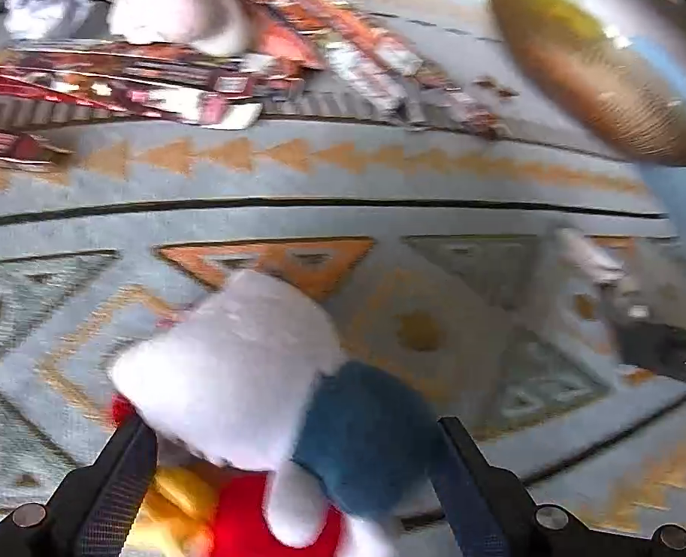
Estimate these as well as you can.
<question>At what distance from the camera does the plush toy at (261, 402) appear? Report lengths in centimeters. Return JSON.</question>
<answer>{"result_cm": 9.8}</answer>
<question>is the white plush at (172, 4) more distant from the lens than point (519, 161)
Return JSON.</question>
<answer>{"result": false}</answer>
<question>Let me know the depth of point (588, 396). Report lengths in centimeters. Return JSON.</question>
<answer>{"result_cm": 17.5}</answer>
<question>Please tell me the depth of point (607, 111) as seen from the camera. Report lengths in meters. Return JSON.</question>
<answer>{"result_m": 0.276}</answer>
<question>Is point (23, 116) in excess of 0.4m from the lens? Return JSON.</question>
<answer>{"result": false}</answer>
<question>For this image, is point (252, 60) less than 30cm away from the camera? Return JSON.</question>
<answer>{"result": true}</answer>
